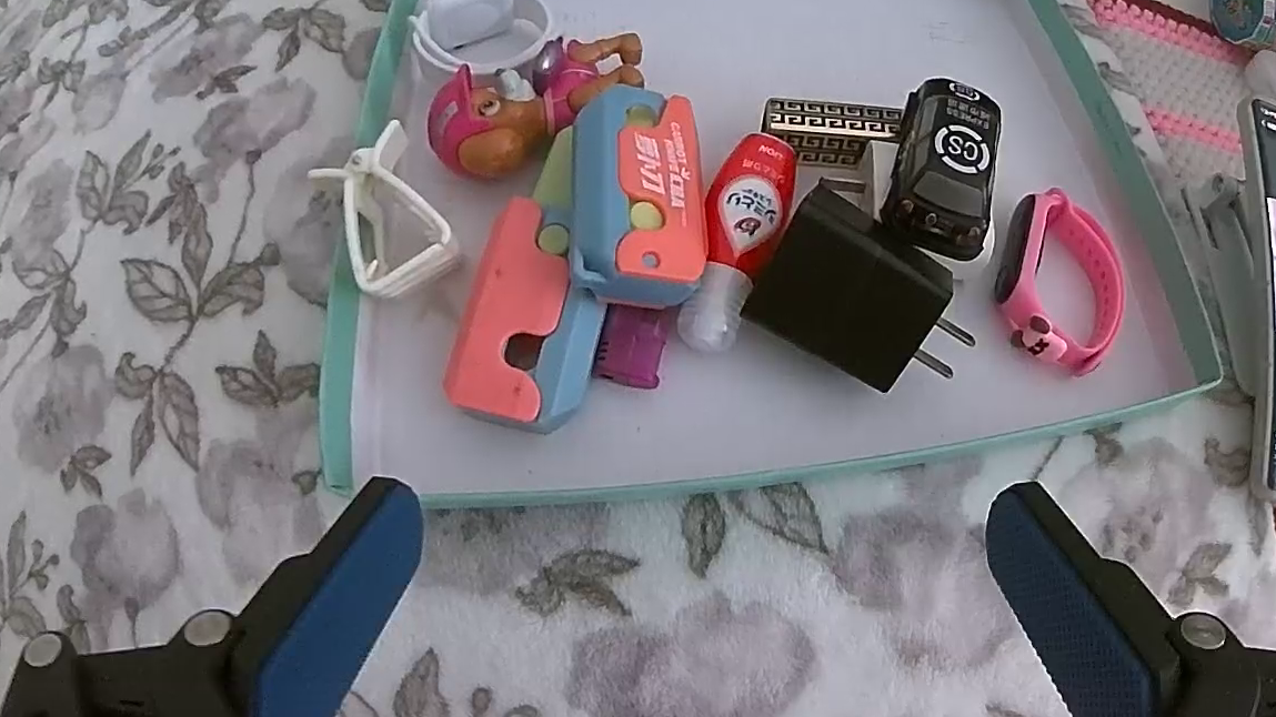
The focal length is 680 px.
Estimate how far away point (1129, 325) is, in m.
0.220
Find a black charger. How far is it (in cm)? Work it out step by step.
Pixel: (843, 290)
Edges: (835, 366), (905, 241)
Size in the image = sqrt((905 - 835)^2 + (366 - 241)^2) = 143 px
True size: about 4.1 cm
Distance from the camera = focal length * true size / size in the image = 680 * 4.1 / 143 = 19.5 cm
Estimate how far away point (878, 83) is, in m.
0.269
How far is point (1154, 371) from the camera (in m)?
0.212
